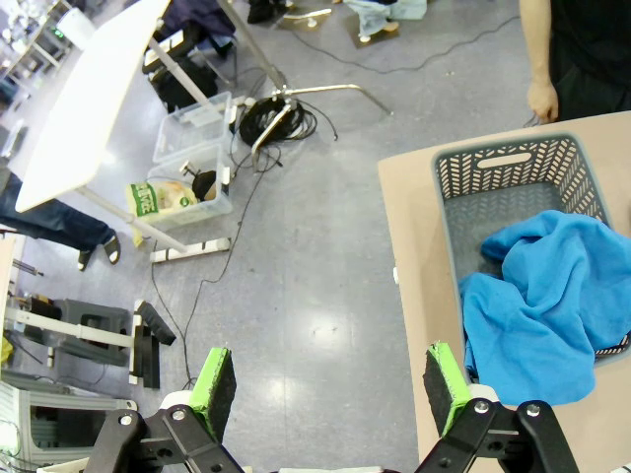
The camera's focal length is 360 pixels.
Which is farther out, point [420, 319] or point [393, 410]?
point [393, 410]

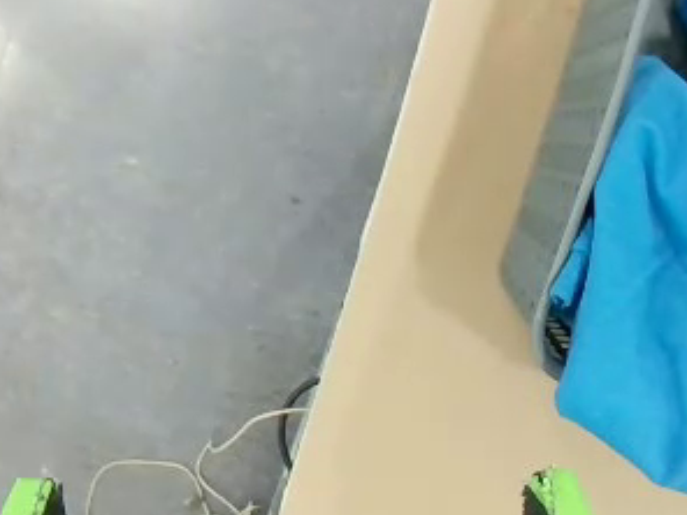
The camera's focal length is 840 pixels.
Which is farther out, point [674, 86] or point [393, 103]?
point [393, 103]

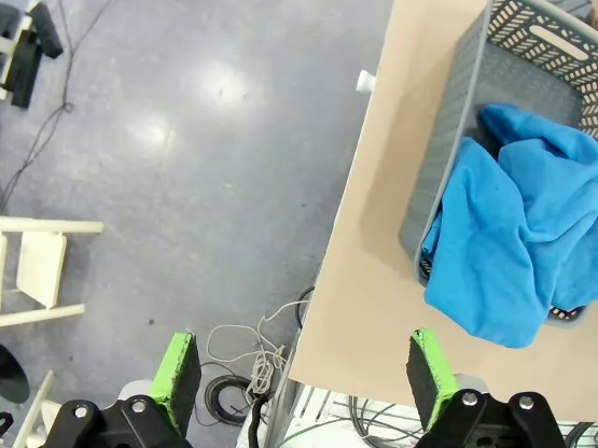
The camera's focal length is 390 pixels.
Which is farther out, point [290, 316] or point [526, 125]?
point [290, 316]

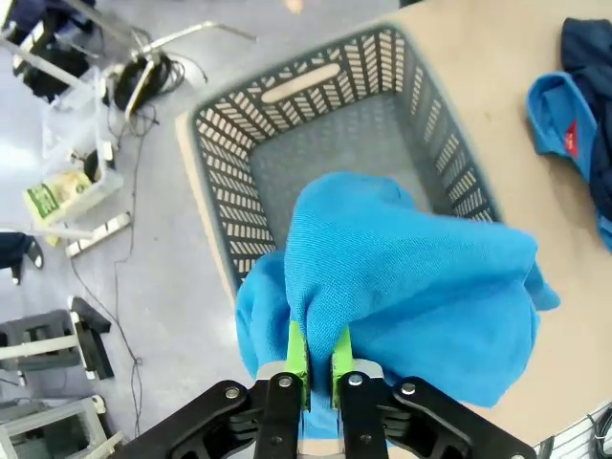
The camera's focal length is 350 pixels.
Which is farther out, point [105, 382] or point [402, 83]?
point [105, 382]

